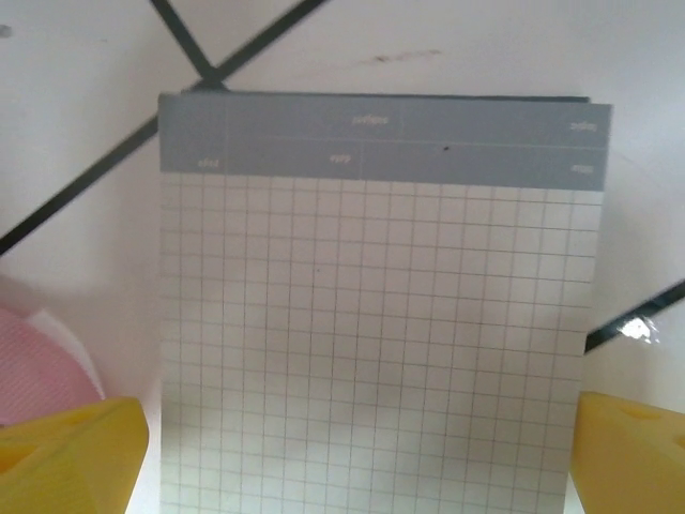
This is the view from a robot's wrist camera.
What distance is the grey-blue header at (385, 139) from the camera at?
Roughly 0.090 metres.

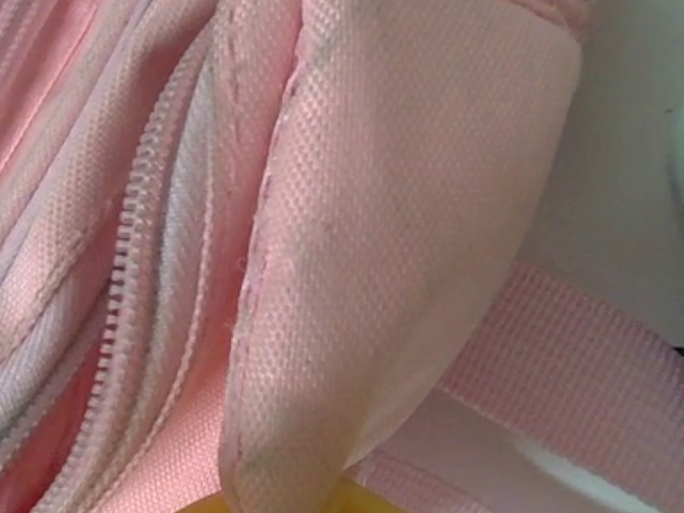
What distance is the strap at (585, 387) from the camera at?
Roughly 0.115 metres.

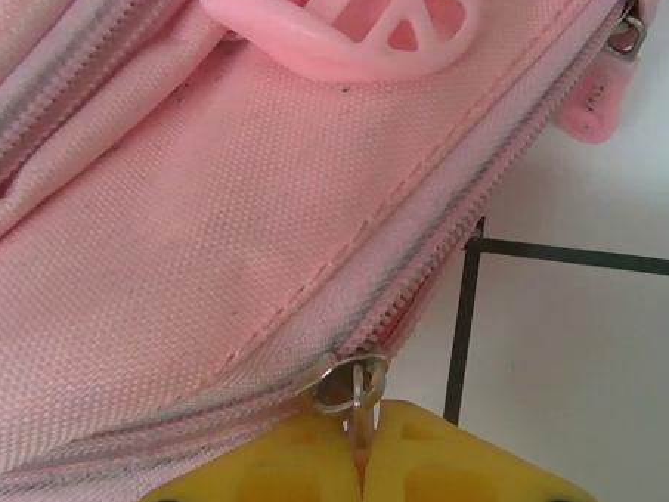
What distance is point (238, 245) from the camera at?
Roughly 0.073 metres.

